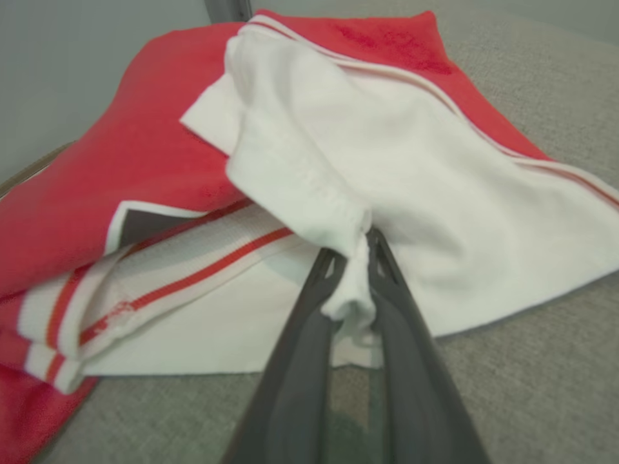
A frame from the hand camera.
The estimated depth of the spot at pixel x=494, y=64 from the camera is 177 mm.
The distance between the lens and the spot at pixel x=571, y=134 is 136 mm.
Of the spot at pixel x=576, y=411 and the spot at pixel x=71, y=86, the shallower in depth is the spot at pixel x=576, y=411.
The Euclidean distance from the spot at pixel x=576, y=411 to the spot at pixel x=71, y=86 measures 618 mm.
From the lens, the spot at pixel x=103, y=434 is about 95 mm away.
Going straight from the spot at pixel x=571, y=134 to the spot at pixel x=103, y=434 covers 219 mm.
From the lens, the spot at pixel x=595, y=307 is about 92 mm away.
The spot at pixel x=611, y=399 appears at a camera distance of 79 mm.
